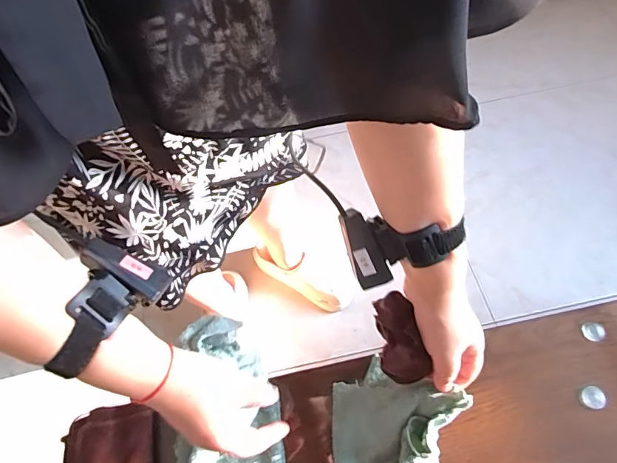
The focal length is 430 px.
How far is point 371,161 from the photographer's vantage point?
0.323m

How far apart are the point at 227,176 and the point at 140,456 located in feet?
1.222

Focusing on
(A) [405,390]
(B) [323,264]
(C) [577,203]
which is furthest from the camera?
(C) [577,203]

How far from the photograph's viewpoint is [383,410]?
461 millimetres

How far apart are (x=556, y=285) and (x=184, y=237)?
893 mm

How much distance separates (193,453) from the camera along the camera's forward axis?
0.460 meters

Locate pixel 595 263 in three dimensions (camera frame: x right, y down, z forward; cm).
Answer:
(71.8, 8.0, 106.9)

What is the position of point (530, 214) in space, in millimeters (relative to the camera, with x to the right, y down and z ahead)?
(630, -50, 1215)

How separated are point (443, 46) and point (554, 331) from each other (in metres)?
0.463

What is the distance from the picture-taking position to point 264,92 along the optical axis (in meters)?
0.585

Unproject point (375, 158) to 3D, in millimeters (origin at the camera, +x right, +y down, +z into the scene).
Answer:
(49, -54, 317)

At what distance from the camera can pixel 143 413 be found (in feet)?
1.668

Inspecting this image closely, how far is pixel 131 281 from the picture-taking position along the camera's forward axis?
34.6 centimetres

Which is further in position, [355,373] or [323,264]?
[323,264]

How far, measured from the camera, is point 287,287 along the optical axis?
1097 mm

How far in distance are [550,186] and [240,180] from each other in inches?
39.47

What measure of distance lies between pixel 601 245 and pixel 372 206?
592 mm

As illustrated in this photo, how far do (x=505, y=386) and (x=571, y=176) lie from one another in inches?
38.90

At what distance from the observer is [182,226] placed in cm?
64.5

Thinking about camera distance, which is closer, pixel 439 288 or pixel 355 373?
pixel 439 288

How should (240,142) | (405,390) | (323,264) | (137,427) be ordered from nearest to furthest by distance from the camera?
(405,390)
(137,427)
(240,142)
(323,264)

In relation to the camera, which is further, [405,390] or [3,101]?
[405,390]

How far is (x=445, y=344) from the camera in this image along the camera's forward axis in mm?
391
